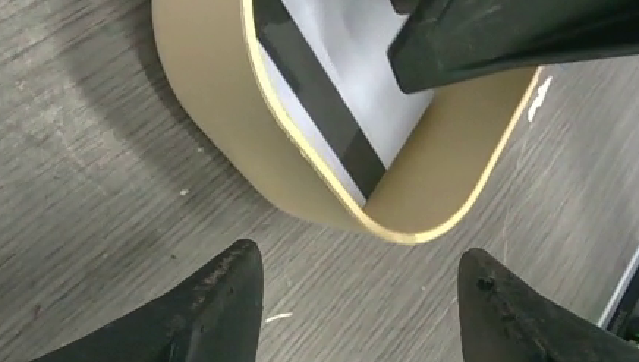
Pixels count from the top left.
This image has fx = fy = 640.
### Of the spot at pixel (606, 157) and the spot at pixel (160, 241), is the latter farther from the camera?
1: No
2: Yes
1

### How far does the camera sit from the spot at pixel (145, 72)?
1: 0.15 metres
2: 0.48 metres
3: 0.27 metres
1

### Not the pixel distance, the real one: how far is the spot at pixel (160, 241) from the spot at pixel (145, 72)?
1: 0.09 metres
2: 0.04 metres
3: 0.06 metres
4: 0.03 metres
2

